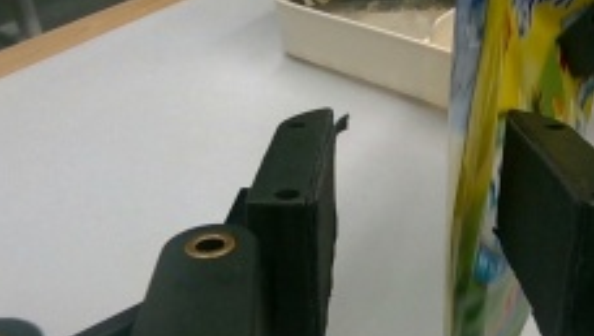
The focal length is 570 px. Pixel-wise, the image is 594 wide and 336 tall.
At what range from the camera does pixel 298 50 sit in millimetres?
447

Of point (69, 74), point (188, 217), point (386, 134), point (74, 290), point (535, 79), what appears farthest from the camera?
point (69, 74)

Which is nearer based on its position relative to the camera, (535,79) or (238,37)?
(535,79)

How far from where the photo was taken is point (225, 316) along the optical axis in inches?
2.67

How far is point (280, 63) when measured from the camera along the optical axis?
45.6 cm

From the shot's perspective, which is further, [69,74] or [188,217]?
[69,74]

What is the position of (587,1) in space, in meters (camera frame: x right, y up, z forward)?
(0.088, 0.051, 0.161)

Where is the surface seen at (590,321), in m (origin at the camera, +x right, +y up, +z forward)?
(0.043, -0.023, 0.077)

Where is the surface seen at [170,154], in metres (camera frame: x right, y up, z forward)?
(-0.076, 0.008, 0.365)

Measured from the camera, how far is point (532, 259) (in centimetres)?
8.9

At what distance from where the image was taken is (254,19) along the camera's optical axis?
52.3 cm

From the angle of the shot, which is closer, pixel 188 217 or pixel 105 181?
pixel 188 217

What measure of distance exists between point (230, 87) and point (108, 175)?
0.387 ft

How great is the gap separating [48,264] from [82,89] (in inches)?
6.57

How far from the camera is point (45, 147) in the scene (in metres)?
0.37

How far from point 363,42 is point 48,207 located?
22.3cm

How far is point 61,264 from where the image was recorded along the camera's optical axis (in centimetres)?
29.6

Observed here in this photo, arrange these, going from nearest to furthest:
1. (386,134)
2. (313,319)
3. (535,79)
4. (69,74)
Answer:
(313,319) → (535,79) → (386,134) → (69,74)

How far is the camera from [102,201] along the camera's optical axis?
331 millimetres

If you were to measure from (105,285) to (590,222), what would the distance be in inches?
9.96

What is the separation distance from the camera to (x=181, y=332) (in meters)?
0.07

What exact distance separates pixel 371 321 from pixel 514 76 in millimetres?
155

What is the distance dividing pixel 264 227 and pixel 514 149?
47 millimetres
